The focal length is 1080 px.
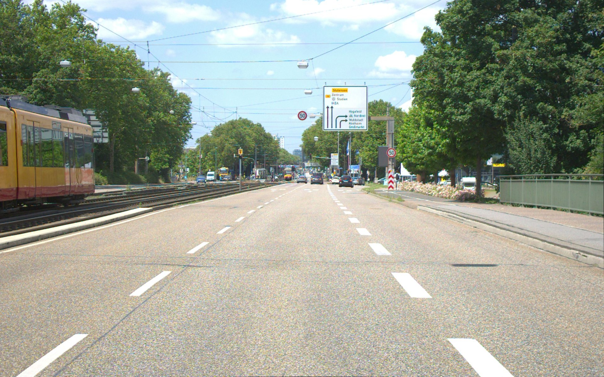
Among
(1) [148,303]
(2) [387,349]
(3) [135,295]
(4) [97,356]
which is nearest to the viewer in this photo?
(4) [97,356]

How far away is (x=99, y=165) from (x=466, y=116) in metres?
15.4

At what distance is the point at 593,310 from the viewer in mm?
11668

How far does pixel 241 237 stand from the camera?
2327 centimetres

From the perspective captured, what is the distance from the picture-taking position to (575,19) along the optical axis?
144 feet

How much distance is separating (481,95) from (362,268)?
2912 centimetres

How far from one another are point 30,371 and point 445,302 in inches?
226

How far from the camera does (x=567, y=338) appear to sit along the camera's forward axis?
9.72 meters

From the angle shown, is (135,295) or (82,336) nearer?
(82,336)

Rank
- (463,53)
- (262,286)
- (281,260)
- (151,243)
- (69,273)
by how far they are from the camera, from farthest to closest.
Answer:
(463,53) → (151,243) → (281,260) → (69,273) → (262,286)

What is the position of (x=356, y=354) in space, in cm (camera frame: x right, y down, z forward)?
(47, 140, 893)

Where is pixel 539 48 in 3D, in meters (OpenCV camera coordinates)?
(9.70, -5.49, 43.76)

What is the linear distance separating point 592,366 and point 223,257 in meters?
10.2

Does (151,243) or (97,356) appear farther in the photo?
(151,243)

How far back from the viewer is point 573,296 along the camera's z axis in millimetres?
12982

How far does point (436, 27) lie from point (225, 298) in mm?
41023

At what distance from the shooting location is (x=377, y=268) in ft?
54.1

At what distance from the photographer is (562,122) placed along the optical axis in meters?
42.4

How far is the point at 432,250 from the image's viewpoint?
2020 centimetres

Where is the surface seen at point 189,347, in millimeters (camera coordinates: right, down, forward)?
(-944, 1388, 9235)

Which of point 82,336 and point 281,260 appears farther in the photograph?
point 281,260

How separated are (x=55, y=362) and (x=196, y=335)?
1726 millimetres

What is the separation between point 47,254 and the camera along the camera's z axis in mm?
17953
